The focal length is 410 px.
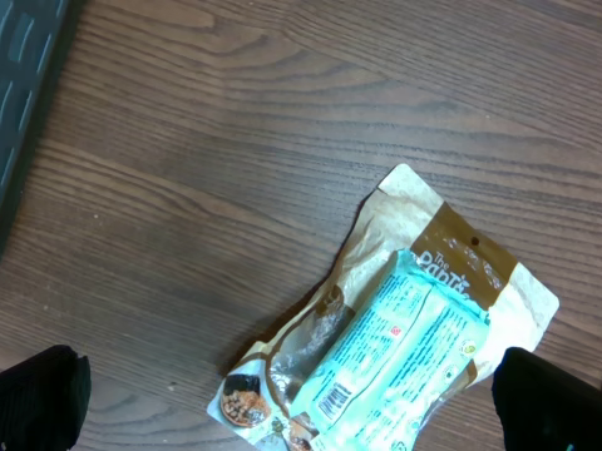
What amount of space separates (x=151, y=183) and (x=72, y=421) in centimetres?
22.5

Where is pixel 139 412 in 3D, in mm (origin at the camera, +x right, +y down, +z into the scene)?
(-123, 143, 301)

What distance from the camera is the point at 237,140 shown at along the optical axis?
294mm

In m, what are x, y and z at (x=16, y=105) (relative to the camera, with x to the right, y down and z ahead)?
(-0.167, -0.070, 0.228)

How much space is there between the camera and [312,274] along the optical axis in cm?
30.4

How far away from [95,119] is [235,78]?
10.5cm

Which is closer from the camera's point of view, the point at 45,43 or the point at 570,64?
the point at 45,43

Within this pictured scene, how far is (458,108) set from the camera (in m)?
0.30

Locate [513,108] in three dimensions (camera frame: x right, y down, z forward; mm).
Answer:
(156, -86, 307)

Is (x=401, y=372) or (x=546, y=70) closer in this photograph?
(x=401, y=372)

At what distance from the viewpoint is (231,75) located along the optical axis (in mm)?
291

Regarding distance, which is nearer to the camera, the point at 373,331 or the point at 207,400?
the point at 373,331

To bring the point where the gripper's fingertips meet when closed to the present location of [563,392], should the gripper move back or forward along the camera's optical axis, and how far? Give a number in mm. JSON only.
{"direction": "back", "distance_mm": 21}

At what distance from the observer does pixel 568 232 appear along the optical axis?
1.035ft

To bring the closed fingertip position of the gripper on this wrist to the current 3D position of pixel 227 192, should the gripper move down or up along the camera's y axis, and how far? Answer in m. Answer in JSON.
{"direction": "up", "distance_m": 0.058}

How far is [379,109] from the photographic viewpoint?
11.82 inches

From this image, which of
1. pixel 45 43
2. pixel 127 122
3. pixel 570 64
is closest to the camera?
pixel 45 43

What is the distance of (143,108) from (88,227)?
96 mm

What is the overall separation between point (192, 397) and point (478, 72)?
1.056 ft

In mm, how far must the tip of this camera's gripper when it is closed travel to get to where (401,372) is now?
183

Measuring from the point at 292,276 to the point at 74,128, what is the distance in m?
0.19

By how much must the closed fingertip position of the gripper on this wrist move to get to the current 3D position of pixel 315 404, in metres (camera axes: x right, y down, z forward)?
(0.015, 0.080, 0.165)

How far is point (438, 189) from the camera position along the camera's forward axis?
0.31m

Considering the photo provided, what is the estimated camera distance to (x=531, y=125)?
30.9cm

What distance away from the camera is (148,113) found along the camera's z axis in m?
0.29

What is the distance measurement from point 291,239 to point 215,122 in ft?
0.34

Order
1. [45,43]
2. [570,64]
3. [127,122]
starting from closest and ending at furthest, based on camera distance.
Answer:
[45,43] → [127,122] → [570,64]
